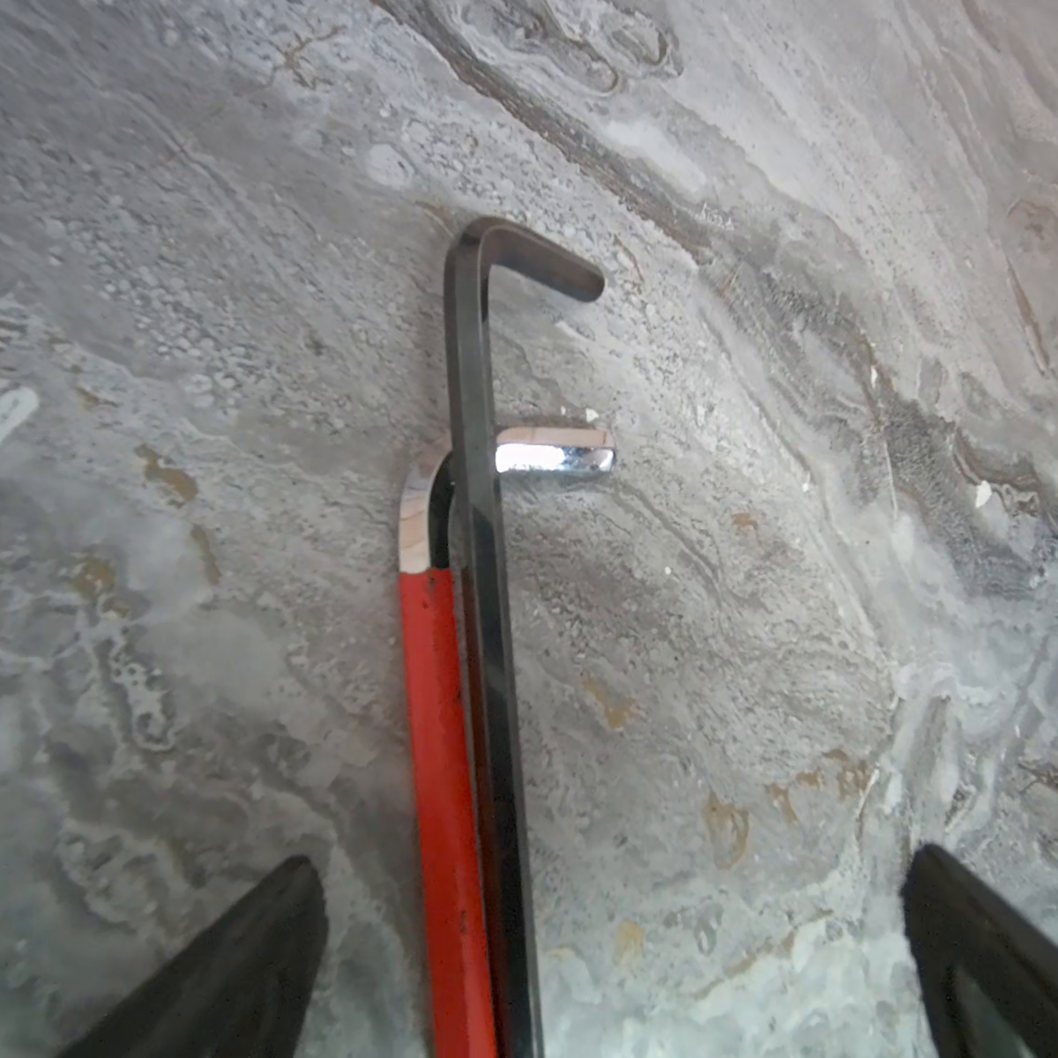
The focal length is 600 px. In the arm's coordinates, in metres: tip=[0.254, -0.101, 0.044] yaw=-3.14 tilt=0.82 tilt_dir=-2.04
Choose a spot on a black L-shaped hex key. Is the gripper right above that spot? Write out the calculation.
Black L-shaped hex key: at (480, 550)
Where the gripper would land: (530, 842)
Gap right in the image ≈ -0.018 m
Gap up in the image ≈ 0.054 m
Image right, in the arm's axes = (cos(yaw), sin(yaw)) = (cos(-3.14), sin(-3.14)) = (-1.000, -0.002)
Image up, in the arm's axes = (-sin(yaw), cos(yaw)) = (0.002, -1.000)
Move = gap right × image right + gap up × image up = -0.018 × (-1.000, -0.002) + 0.054 × (0.002, -1.000) = (0.018, -0.054) m
Goal = tip + move = (0.254, -0.101) + (0.018, -0.054) = (0.272, -0.155) m
Length of the move = √(0.018² + (-0.054)²) = 0.057 m
Lined up (within 0.02 m)? 0.057 ≥ 0.02, so no
